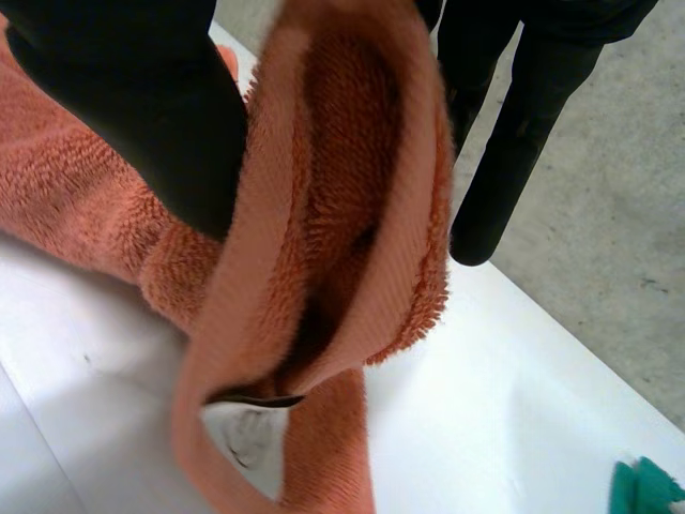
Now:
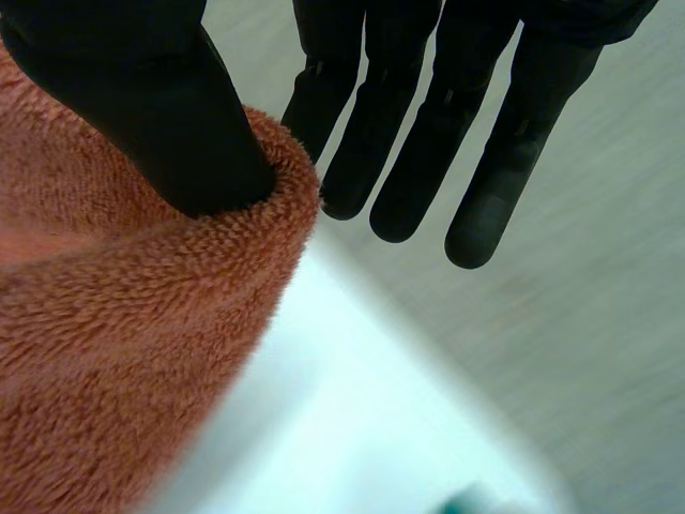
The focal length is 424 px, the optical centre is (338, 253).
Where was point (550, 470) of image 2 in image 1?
out of view
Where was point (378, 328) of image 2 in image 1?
[516, 292]
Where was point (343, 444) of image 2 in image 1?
[506, 380]
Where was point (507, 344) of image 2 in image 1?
[680, 304]
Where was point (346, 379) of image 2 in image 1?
[495, 325]
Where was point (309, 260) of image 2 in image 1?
hidden
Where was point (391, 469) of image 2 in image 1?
[562, 415]
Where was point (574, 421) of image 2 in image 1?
out of view
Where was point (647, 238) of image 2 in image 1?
out of view
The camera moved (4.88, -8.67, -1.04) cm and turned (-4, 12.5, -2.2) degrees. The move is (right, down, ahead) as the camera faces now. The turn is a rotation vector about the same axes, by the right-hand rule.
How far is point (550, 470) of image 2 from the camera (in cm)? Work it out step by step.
Same point in image 1: out of view, so can't triangulate
Estimated depth ≈ 57.4 cm
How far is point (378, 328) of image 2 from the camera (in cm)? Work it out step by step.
Same point in image 1: (516, 292)
Lens distortion: small
With the camera's turn undone = (516, 292) rotated by (4, -12.5, 2.2) degrees = (413, 265)
Disparity in y = 265 - 328 = -63 px
Pixels from centre = 265 - 253 = 12 px
Depth = (focal length · move down - pixels from centre · move ahead) / disparity = (424 · (-8.67) - 12 · (-1.04)) / (-63) = (-3676.08 - (-12.48)) / (-63) = -3663.6 / (-63) = 58.2 cm
